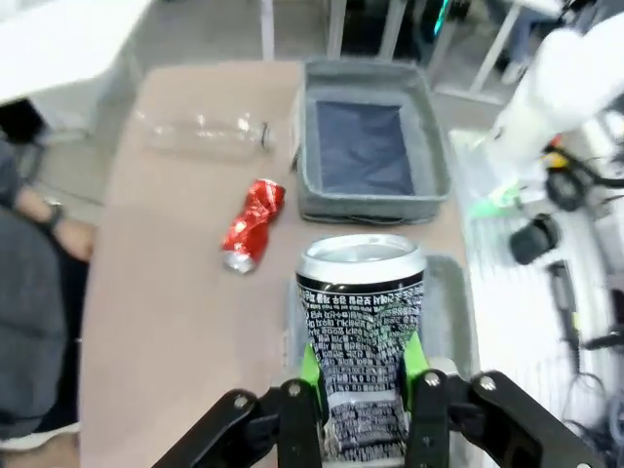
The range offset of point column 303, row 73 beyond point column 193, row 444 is 44.4 cm.
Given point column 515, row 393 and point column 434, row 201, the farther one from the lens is point column 434, row 201.
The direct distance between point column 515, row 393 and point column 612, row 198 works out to 90.5 cm.
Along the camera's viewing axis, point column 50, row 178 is 145.6 cm out.
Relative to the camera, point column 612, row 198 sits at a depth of 66.1 cm.
